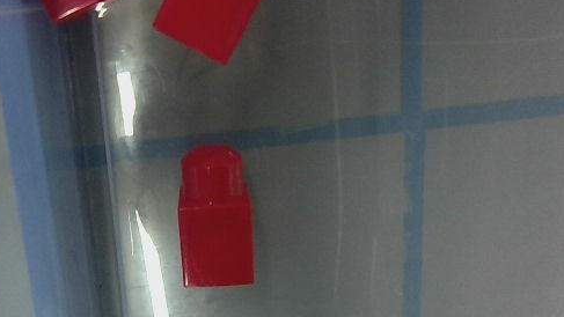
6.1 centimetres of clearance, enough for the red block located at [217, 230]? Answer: yes
